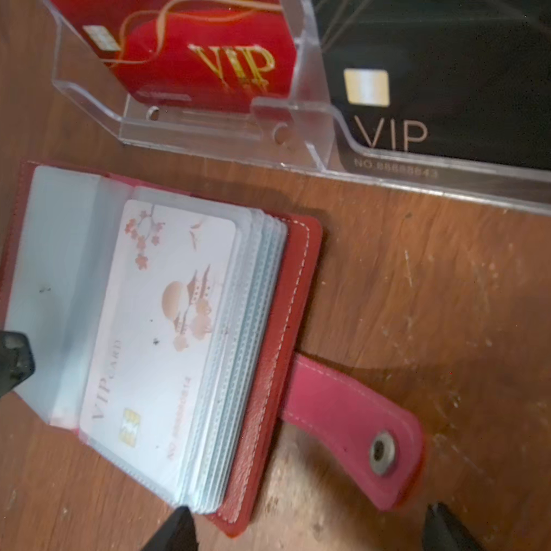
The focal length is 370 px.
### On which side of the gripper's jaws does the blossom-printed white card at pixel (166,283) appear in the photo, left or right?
left

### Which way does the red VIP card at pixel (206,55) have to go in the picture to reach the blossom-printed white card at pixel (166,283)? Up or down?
down

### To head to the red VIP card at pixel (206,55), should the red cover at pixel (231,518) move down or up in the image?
up

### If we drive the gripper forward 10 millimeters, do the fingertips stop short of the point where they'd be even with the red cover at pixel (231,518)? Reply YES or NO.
YES

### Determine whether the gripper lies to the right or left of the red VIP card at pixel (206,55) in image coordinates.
right

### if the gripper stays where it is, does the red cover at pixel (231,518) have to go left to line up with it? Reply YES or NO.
NO

